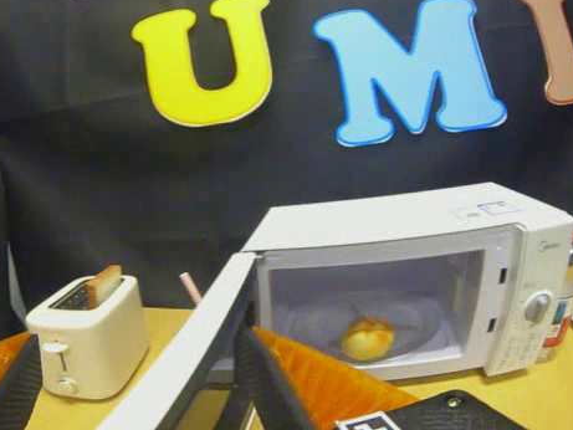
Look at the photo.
- measured depth of the spot at pixel (54, 225): 0.873 metres
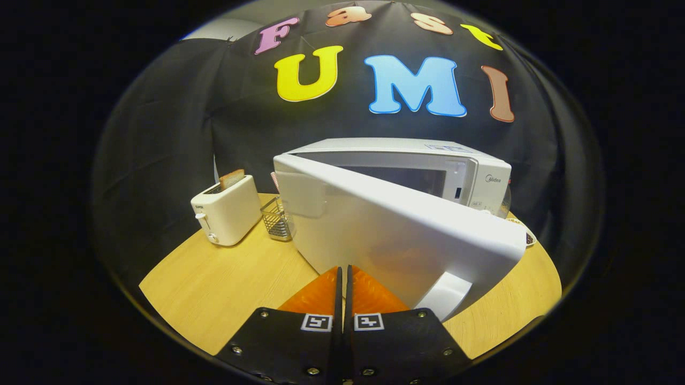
- measured depth of the microwave at (417, 160): 0.245 metres
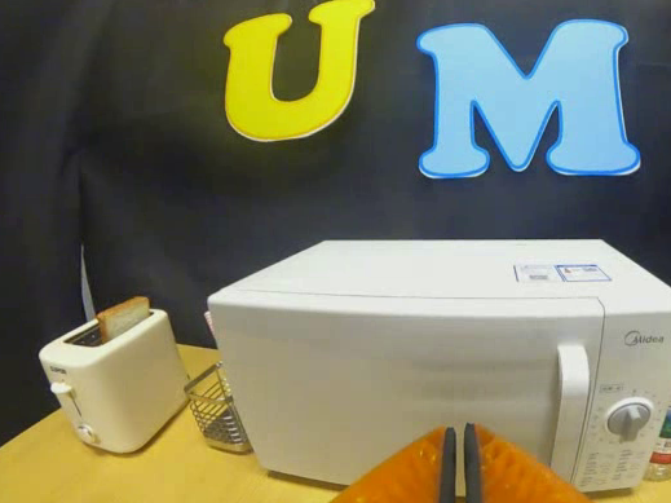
- measured depth of the white handle at (573, 411): 0.255 metres
